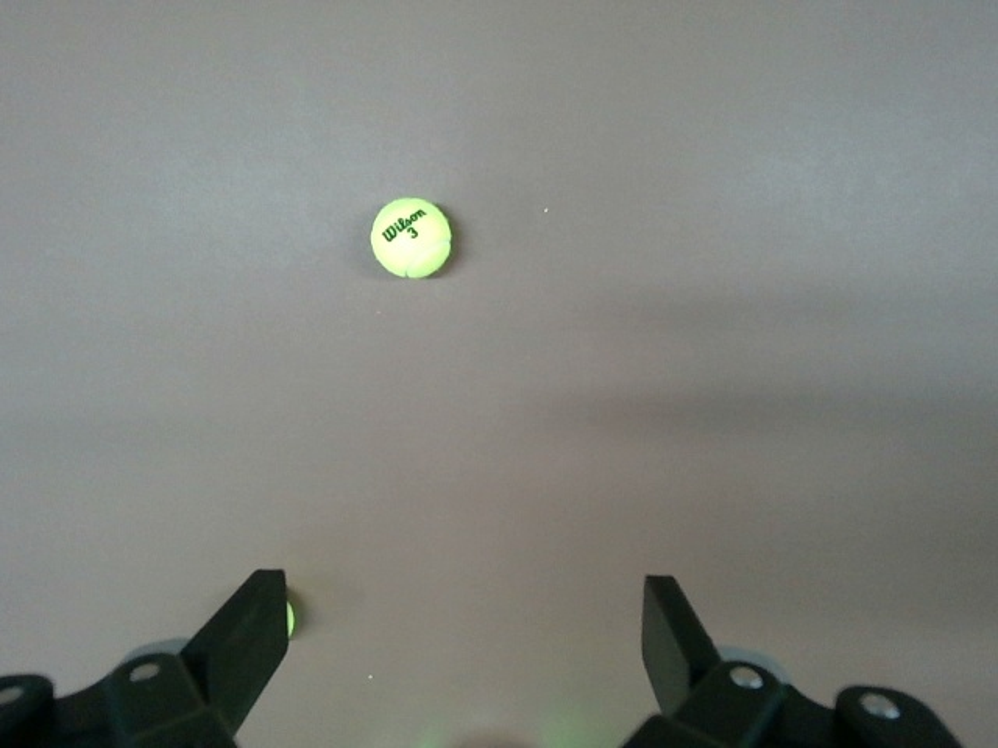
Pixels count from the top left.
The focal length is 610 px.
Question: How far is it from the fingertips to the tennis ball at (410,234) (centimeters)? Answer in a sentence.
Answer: From the end effector fingertips to the tennis ball at (410,234) it is 38.8cm.

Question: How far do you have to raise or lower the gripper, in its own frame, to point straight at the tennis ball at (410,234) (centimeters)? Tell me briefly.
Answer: It's 15.3cm up in the gripper's frame.

